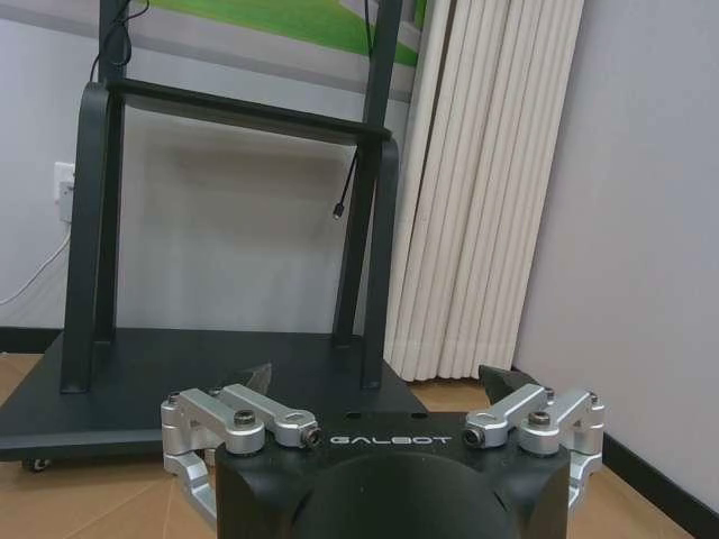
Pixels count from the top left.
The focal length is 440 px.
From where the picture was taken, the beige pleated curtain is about 0.982 meters away.
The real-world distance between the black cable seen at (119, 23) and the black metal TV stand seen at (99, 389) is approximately 0.637 meters.
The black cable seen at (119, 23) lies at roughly 0.766 meters from the camera.
